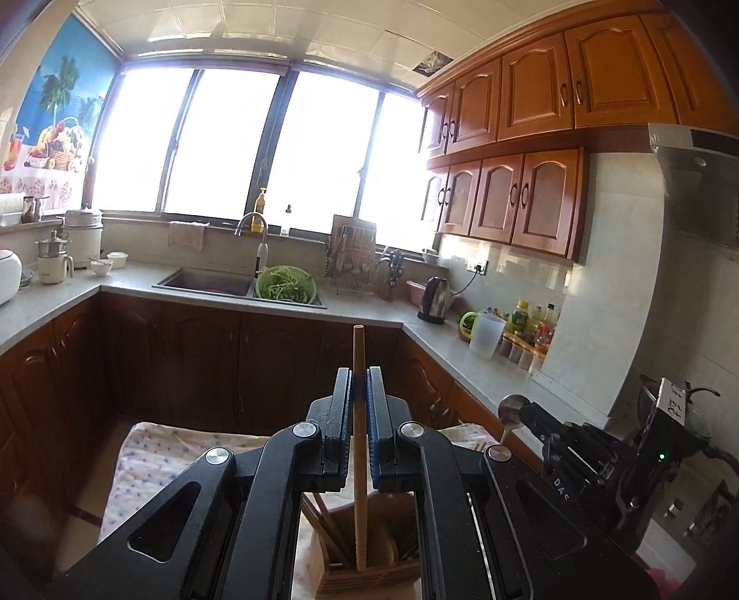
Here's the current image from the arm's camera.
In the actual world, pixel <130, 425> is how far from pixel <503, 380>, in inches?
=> 67.5 in
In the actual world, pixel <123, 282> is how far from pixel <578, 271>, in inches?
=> 72.4 in
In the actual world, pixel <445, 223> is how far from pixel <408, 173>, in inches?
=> 23.1 in
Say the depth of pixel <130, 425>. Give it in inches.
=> 40.5 in
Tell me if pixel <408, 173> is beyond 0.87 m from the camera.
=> yes
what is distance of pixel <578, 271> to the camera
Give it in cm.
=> 76.3 cm
